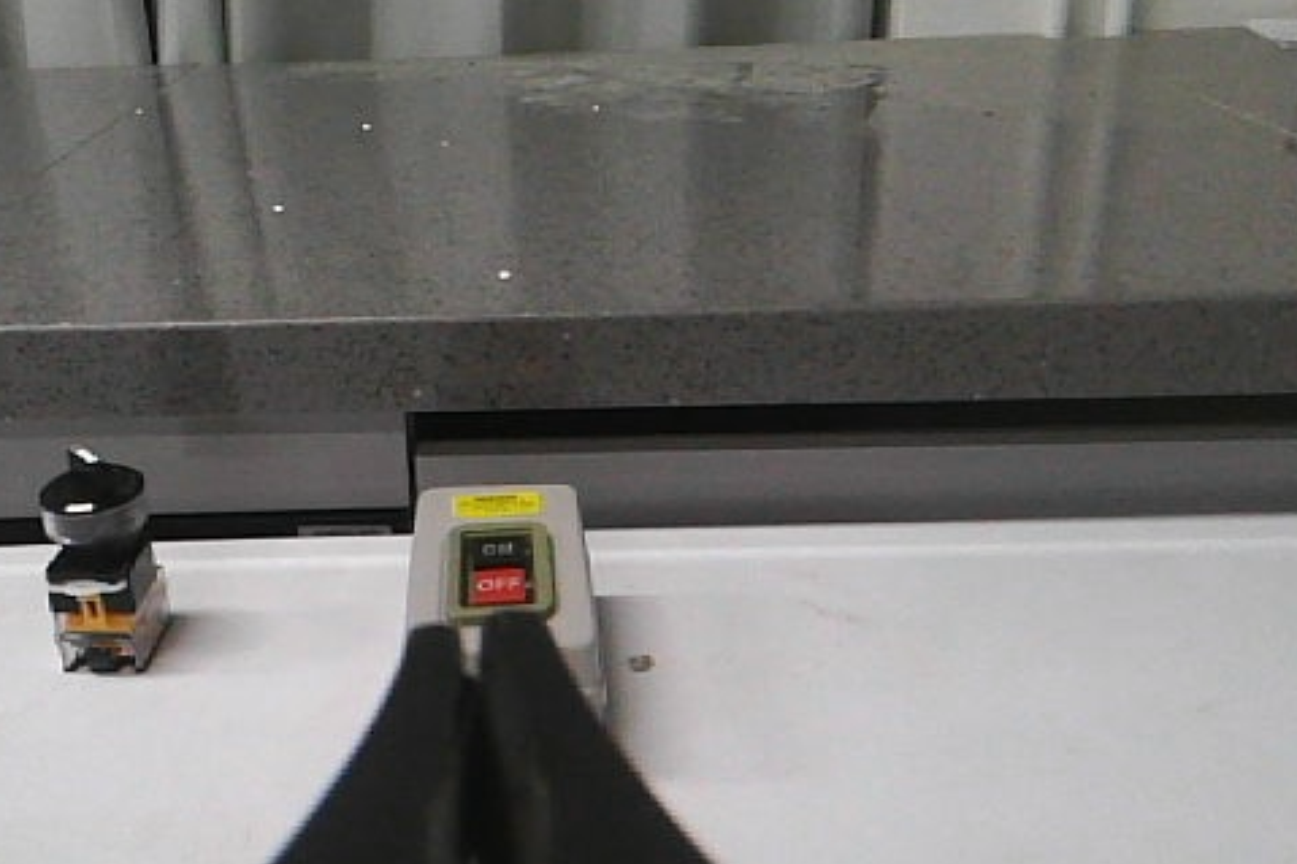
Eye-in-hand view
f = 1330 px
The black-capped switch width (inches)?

1.3 in

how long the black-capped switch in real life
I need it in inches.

2.9 in

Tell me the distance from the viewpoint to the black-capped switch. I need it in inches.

17.5 in

